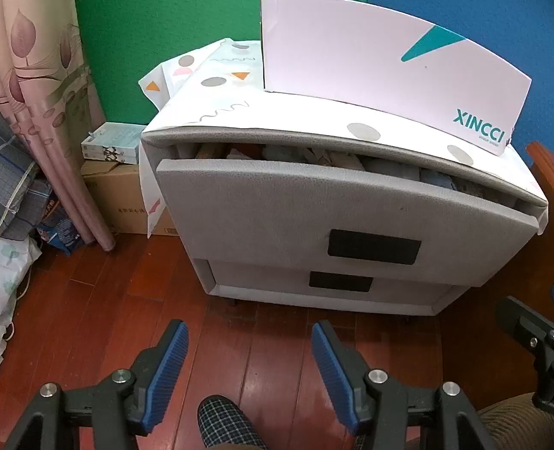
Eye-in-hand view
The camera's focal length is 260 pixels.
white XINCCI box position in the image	(x=391, y=64)
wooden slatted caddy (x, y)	Not visible
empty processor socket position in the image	Not in the image
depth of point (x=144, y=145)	24 centimetres
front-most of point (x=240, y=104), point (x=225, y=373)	Point (x=240, y=104)
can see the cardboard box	Yes
